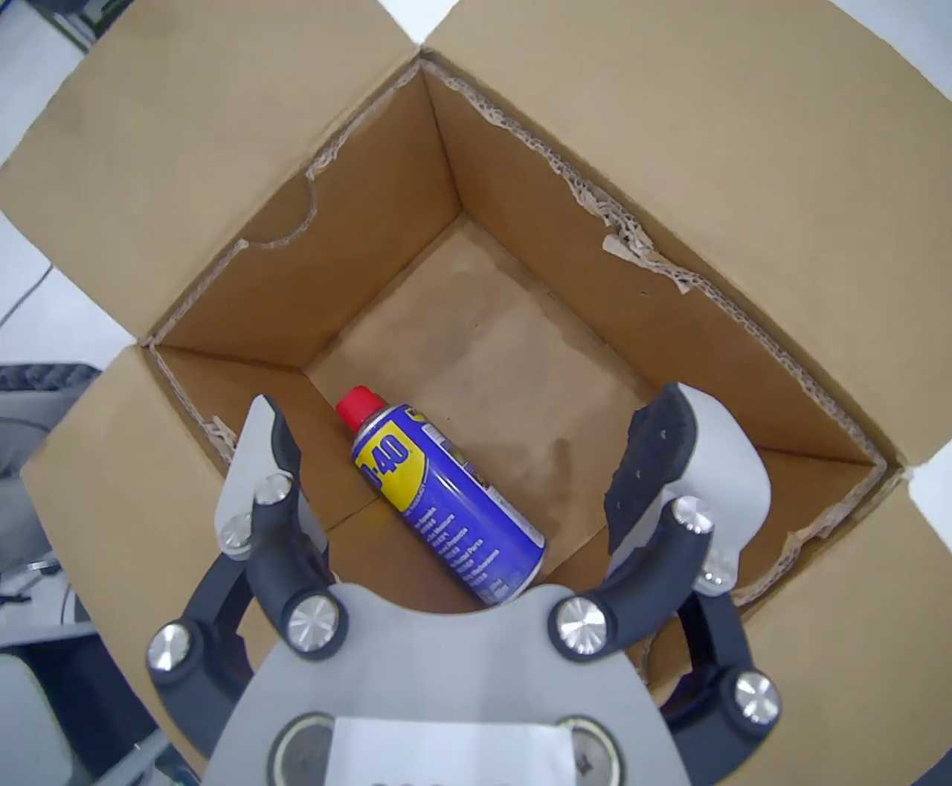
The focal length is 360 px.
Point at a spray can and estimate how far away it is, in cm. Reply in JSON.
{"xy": [438, 496], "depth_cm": 24.5}
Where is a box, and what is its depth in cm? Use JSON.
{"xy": [596, 112], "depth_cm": 15.6}
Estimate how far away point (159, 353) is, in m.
0.197
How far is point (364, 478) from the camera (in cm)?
27.4
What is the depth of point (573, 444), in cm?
29.3
